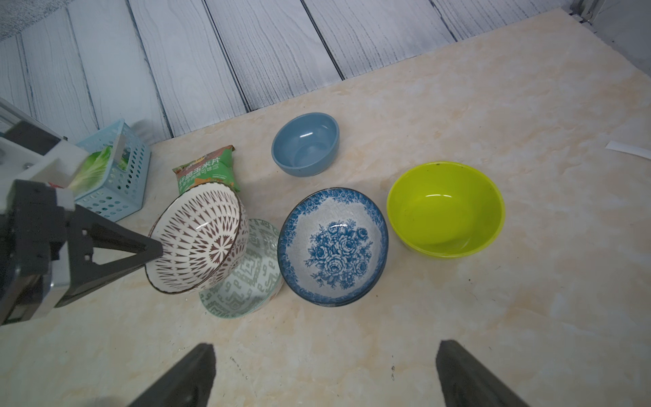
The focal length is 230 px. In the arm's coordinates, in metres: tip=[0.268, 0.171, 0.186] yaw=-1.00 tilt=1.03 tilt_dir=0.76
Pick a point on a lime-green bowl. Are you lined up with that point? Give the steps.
Lime-green bowl: pixel (444, 201)
Spot straight below the gripper: (373, 353)
Gap right in the picture ~ 0.104 m
Gap up in the picture ~ 0.152 m
Picture right, in the arm's axes = (cos(yaw), sin(yaw)) = (cos(-1.00), sin(-1.00)) = (0.540, -0.841)
Picture up, in the arm's axes = (-sin(yaw), cos(yaw)) = (0.841, 0.540)
Move = gap right * picture right + gap up * picture up = 0.104 * (0.540, -0.841) + 0.152 * (0.841, 0.540) = (0.184, -0.005) m
New position = tip + move = (0.268, 0.171) + (0.184, -0.005) = (0.452, 0.166) m
Distance to move = sqrt(0.184**2 + (-0.005)**2) = 0.184 m
Lined up (within 0.02 m)? 0.184 >= 0.02, so no
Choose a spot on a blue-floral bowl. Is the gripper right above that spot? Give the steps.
Blue-floral bowl: pixel (333, 242)
Spot straight below the gripper: (373, 353)
Gap right in the picture ~ -0.032 m
Gap up in the picture ~ 0.107 m
Picture right, in the arm's axes = (cos(yaw), sin(yaw)) = (cos(-1.00), sin(-1.00)) = (0.540, -0.841)
Picture up, in the arm's axes = (-sin(yaw), cos(yaw)) = (0.841, 0.540)
Move = gap right * picture right + gap up * picture up = -0.032 * (0.540, -0.841) + 0.107 * (0.841, 0.540) = (0.073, 0.085) m
New position = tip + move = (0.268, 0.171) + (0.073, 0.085) = (0.341, 0.256) m
Distance to move = sqrt(0.073**2 + 0.085**2) = 0.112 m
Lined up (within 0.02 m)? 0.112 >= 0.02, so no
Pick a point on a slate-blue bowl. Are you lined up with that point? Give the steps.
Slate-blue bowl: pixel (306, 141)
Spot straight below the gripper: (373, 353)
Gap right in the picture ~ -0.083 m
Gap up in the picture ~ 0.302 m
Picture right, in the arm's axes = (cos(yaw), sin(yaw)) = (cos(-1.00), sin(-1.00)) = (0.540, -0.841)
Picture up, in the arm's axes = (-sin(yaw), cos(yaw)) = (0.841, 0.540)
Move = gap right * picture right + gap up * picture up = -0.083 * (0.540, -0.841) + 0.302 * (0.841, 0.540) = (0.209, 0.233) m
New position = tip + move = (0.268, 0.171) + (0.209, 0.233) = (0.477, 0.404) m
Distance to move = sqrt(0.209**2 + 0.233**2) = 0.313 m
Lined up (within 0.02 m)? 0.313 >= 0.02, so no
